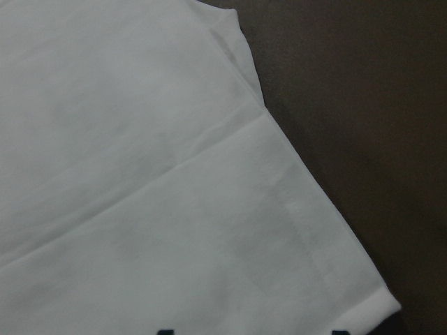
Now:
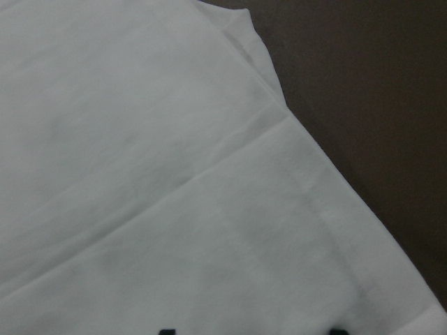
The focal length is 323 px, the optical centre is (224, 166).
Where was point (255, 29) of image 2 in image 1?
[241, 29]
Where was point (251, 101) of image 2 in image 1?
[232, 98]
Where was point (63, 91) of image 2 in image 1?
[64, 82]
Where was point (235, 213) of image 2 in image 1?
[210, 201]
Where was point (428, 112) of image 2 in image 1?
[392, 115]
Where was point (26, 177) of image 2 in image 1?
[28, 160]
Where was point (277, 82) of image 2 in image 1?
[257, 80]
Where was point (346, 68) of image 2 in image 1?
[320, 70]
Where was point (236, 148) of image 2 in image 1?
[215, 141]
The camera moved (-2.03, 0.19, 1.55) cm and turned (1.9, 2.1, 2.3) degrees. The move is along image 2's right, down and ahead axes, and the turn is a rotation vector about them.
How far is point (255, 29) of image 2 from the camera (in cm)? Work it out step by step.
Same point in image 1: (241, 29)
Lens distortion: small
Without the rotation = (241, 29) rotated by (-1.9, -2.1, -2.3) degrees = (224, 41)
Disparity in x = 224 - 255 = -31 px
Pixels from centre = 224 - 224 = 0 px
Depth = (focal length × move right - pixels from centre × move ahead) / disparity = (323 × (-2.03) - 0 × 1.55) / (-31) = (-655.69 - 0) / (-31) = -655.69 / (-31) = 21.2 cm
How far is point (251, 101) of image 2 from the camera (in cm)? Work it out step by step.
Same point in image 1: (232, 98)
Lens distortion: small
Without the rotation = (232, 98) rotated by (-1.9, -2.1, -2.3) degrees = (218, 109)
Disparity in x = 218 - 251 = -33 px
Pixels from centre = 218 - 224 = -6 px
Depth = (focal length × move right - pixels from centre × move ahead) / disparity = (323 × (-2.03) - (-6) × 1.55) / (-33) = (-655.69 - (-9.3)) / (-33) = -646.39 / (-33) = 19.6 cm
